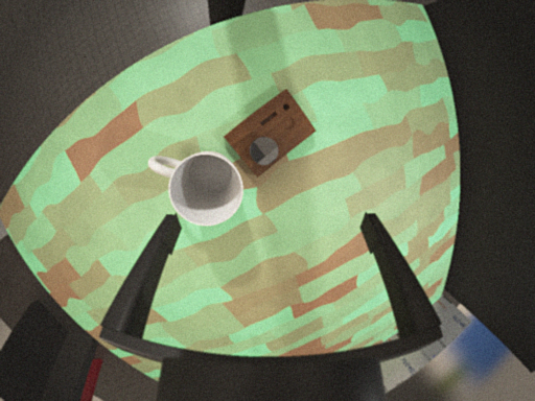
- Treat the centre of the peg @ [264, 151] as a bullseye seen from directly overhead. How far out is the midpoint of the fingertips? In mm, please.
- approximately 34 mm
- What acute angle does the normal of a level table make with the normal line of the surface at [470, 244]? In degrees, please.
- approximately 90°
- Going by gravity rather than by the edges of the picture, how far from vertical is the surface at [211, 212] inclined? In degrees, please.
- approximately 5°
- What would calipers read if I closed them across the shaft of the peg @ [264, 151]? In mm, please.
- approximately 36 mm
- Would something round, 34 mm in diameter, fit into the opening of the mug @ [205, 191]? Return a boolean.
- true
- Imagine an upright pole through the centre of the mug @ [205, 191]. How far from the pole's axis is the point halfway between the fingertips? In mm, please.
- approximately 45 mm
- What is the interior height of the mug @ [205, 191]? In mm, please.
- approximately 78 mm
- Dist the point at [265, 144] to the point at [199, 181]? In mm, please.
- approximately 102 mm
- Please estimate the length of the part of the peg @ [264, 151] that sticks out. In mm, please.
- approximately 11 mm
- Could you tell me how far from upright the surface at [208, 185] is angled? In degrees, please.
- approximately 90°
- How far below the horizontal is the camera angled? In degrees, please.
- approximately 67°
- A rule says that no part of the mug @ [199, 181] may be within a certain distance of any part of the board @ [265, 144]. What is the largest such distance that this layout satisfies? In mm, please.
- approximately 14 mm
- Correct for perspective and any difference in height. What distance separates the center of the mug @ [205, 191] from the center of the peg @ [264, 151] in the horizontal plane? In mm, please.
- approximately 77 mm
